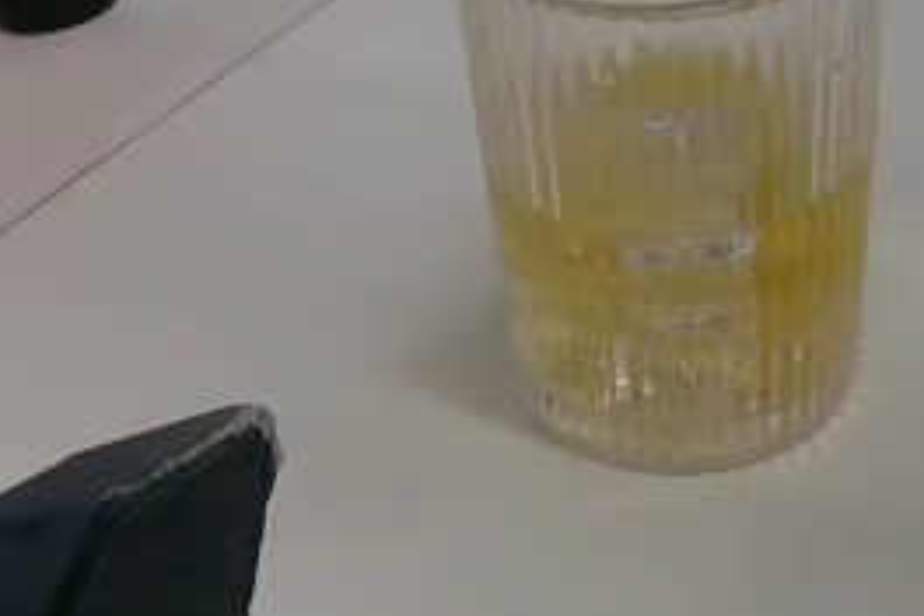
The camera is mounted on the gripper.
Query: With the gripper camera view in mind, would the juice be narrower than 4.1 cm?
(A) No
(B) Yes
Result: A
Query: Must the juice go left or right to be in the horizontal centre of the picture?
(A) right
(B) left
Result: B
